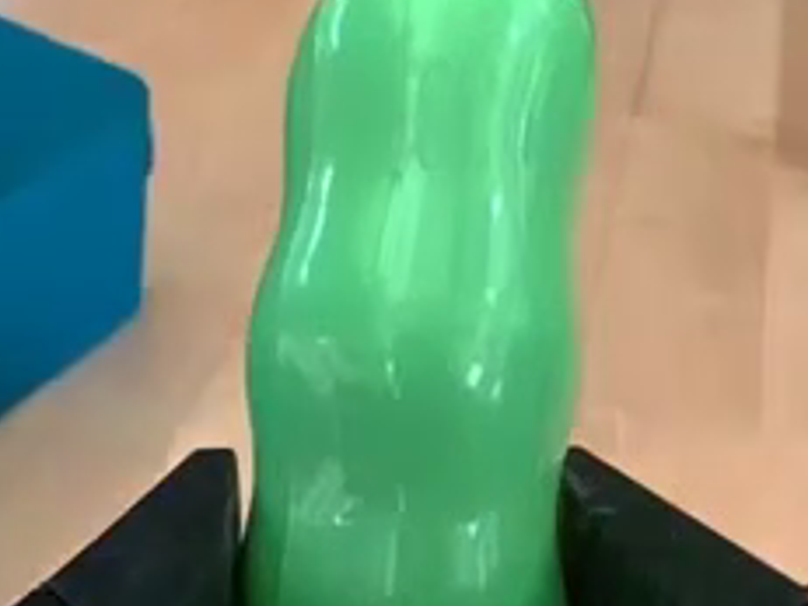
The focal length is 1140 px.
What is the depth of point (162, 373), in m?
0.307
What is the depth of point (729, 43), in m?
0.427
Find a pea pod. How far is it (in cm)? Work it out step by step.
Pixel: (414, 352)
Endpoints: (248, 405), (570, 413)
Size in pixels = sqrt((570 - 248)^2 + (413 - 405)^2) = 322 px
Real size ≈ 2.4 cm
Distance from the camera = focal length * real size / size in pixels = 1140 * 2.4 / 322 = 8.5 cm
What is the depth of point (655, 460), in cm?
27.7
